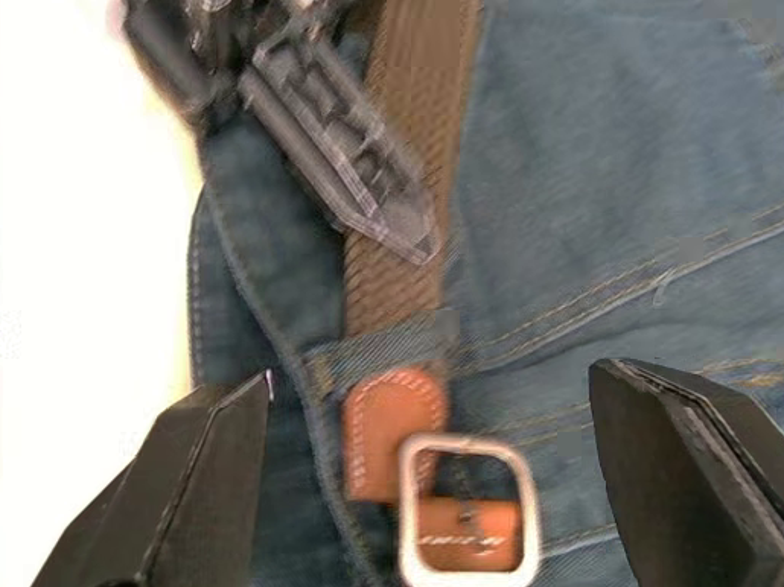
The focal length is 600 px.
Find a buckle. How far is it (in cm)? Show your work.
Location: (422, 578)
Endpoints: (399, 514), (538, 514)
Apparent span = 538 - 399 = 139 px
Physical span ~ 3.2 cm
Depth = focal length * physical span / apparent span = 600 * 3.2 / 139 = 13.8 cm
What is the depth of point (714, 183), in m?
0.210
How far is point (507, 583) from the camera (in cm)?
13.1
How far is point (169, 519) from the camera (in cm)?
6.3
